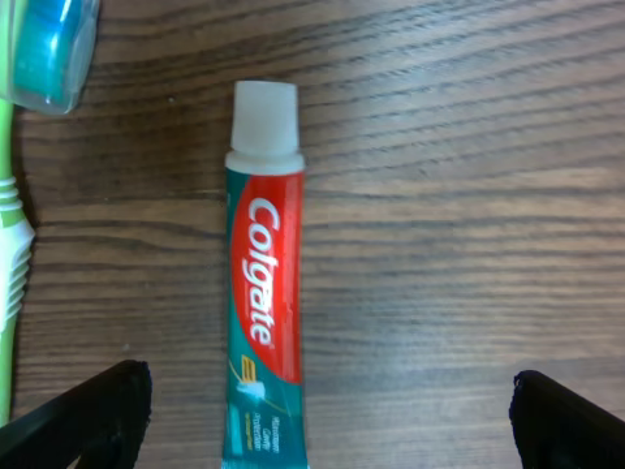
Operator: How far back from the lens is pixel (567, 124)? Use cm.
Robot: About 12.8 cm.
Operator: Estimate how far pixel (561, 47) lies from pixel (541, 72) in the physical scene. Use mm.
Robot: Close to 9 mm.
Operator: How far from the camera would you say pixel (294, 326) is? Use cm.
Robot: 13.5 cm or so.
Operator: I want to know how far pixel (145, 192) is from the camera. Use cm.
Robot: Estimated at 13.6 cm.
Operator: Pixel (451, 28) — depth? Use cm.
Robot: 11.9 cm or so.
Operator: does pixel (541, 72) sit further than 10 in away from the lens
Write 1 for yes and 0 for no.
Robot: 0
